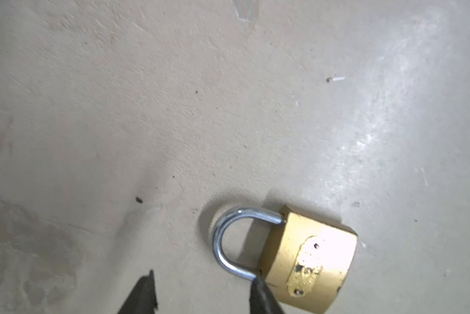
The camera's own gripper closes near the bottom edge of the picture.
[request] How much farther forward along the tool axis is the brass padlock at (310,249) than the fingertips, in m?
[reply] 0.040 m
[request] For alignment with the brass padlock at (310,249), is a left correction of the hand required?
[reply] no
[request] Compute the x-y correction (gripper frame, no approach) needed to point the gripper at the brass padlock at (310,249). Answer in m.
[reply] right 0.056 m, down 0.024 m
